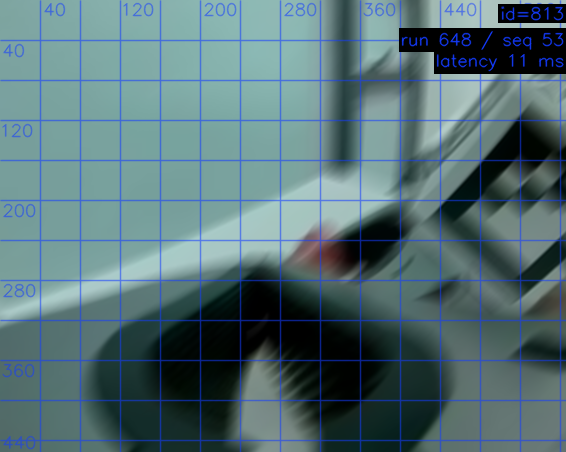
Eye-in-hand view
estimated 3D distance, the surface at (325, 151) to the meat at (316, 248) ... 104.2 cm.
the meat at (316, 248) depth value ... 21.9 cm.
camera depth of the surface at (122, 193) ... 65.6 cm.
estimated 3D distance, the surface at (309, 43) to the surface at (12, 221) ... 104.4 cm.
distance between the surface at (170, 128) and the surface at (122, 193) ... 20.5 cm.
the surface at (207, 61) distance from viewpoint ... 65.6 cm.
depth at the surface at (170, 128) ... 67.3 cm.
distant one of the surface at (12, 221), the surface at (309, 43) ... The surface at (309, 43).
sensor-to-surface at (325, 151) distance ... 119.7 cm.
